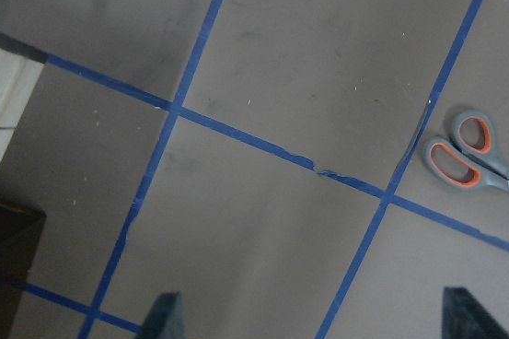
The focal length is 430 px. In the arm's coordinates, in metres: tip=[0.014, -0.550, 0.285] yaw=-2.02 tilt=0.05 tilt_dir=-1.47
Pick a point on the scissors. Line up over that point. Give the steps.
Scissors: at (490, 169)
Where the gripper would land: (281, 178)
Gap right in the image ≈ 0.217 m
Gap up in the image ≈ 0.003 m
Image right, in the arm's axes = (cos(yaw), sin(yaw)) = (cos(-2.02), sin(-2.02)) = (-0.434, -0.901)
Image up, in the arm's axes = (-sin(yaw), cos(yaw)) = (0.901, -0.434)
Move = gap right * image right + gap up * image up = 0.217 * (-0.434, -0.901) + 0.003 * (0.901, -0.434) = (-0.091, -0.197) m
Target = tip + move = (0.014, -0.550) + (-0.091, -0.197) = (-0.077, -0.747) m
Length of the move = sqrt((-0.091)^2 + (-0.197)^2) = 0.217 m
Lined up before moving (within 0.02 m)? 0.217 >= 0.02, so no
